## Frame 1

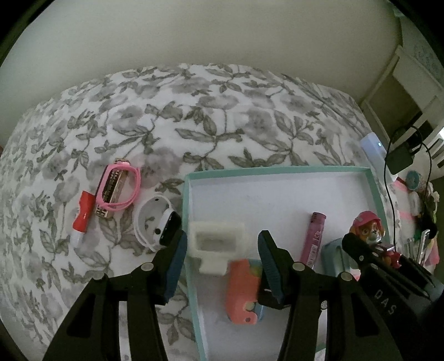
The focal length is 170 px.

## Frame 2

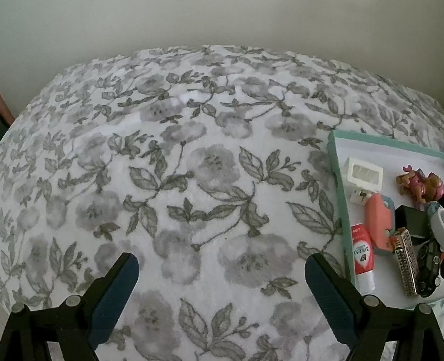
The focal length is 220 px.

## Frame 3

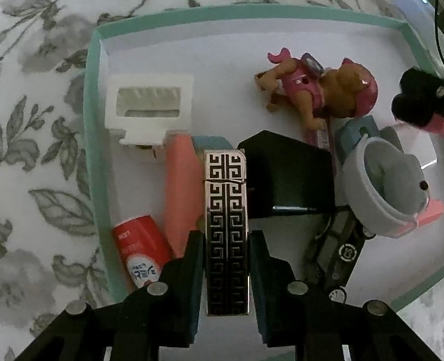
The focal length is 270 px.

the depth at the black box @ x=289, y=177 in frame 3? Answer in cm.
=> around 13.1 centimetres
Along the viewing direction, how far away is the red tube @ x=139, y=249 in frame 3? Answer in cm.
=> around 13.1 centimetres
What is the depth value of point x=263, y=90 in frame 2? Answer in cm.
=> around 35.7 centimetres
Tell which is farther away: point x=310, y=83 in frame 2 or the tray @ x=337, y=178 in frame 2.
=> point x=310, y=83 in frame 2
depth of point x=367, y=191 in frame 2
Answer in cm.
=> around 21.6 centimetres
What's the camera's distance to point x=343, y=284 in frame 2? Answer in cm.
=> around 7.5 centimetres
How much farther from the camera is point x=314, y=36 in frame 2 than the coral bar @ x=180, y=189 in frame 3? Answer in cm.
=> 29.4 centimetres
